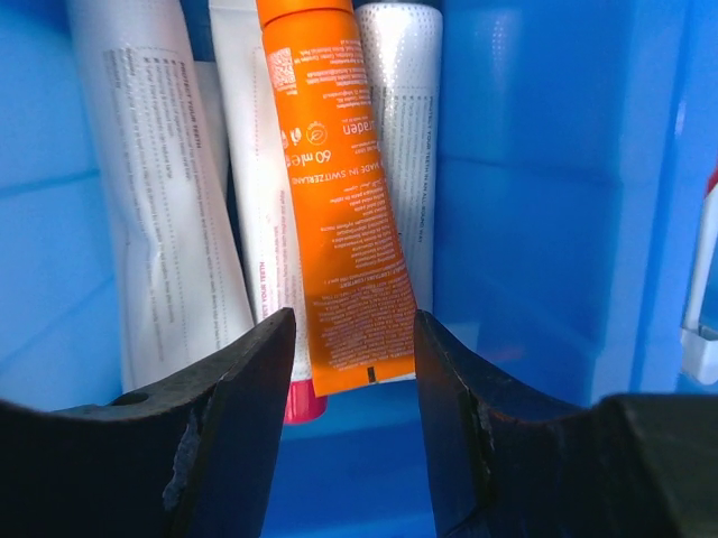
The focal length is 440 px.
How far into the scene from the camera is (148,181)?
0.14 metres

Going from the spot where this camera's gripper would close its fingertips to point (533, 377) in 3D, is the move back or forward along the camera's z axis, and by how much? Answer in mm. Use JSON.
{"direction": "back", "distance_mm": 26}

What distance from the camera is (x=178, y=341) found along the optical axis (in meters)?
0.15

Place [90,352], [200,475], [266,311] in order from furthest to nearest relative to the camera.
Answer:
[266,311] > [90,352] > [200,475]

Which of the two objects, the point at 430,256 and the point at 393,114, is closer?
the point at 393,114

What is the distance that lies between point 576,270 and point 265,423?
0.08 metres

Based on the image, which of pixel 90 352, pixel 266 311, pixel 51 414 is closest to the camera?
pixel 51 414

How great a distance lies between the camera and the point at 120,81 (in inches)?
5.09

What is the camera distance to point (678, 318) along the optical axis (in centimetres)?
9.2

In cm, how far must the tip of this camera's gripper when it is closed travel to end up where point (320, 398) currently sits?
4.3

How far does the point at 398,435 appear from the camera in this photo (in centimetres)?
21.3

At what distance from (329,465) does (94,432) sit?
0.17 metres

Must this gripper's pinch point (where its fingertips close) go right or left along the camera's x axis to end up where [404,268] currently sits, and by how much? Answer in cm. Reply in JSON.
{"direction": "right", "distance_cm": 1.9}

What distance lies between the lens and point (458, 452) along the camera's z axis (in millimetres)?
74

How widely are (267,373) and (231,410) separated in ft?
0.09

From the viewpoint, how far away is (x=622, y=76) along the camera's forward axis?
8.0cm

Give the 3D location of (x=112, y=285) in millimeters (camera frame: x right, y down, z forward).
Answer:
(-88, 6, 151)

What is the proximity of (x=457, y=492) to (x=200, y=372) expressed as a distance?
55 millimetres

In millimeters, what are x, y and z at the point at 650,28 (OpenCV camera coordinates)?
(49, -41, 76)

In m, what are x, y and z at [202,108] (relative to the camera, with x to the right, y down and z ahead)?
(-0.054, -0.052, 0.145)

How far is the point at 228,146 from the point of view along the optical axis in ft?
0.52

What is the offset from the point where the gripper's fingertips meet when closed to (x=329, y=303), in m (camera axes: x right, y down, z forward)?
(-0.008, -0.006, 0.002)

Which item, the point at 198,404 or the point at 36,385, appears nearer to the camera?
the point at 198,404

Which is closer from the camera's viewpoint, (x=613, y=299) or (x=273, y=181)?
(x=613, y=299)

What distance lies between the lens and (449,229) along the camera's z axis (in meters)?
0.17

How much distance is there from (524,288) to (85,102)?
0.481ft

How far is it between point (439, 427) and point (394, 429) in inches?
5.13
